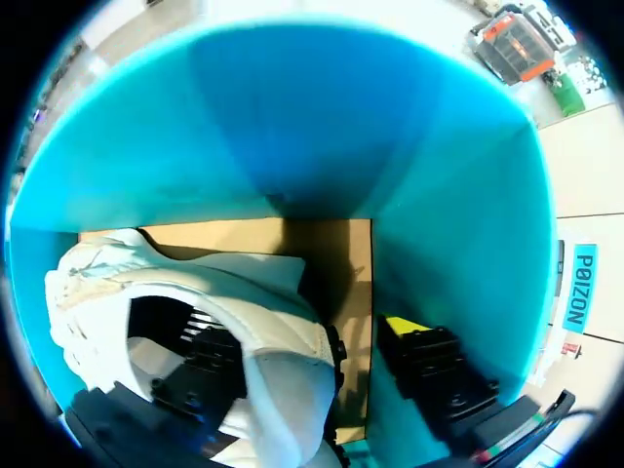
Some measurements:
**Question:** how far away is point column 419, row 285 from the camera in this shot
**Answer:** 98 millimeters.

**Question:** From this vantage point, how far off is point column 315, row 242?
**Answer:** 155 millimeters.

**Question:** From the camera, how far is point column 219, row 203?
**Answer:** 106 millimeters.

**Question:** Estimate the camera's range to point column 229, row 231.
**Answer:** 145 millimeters.

**Question:** How far into the scene is point column 428, row 248, counting from the camera?
**Answer:** 89 millimeters.

**Question:** Please tell me the depth of point column 397, row 207 as seen from the camera.
**Answer:** 118 millimeters.

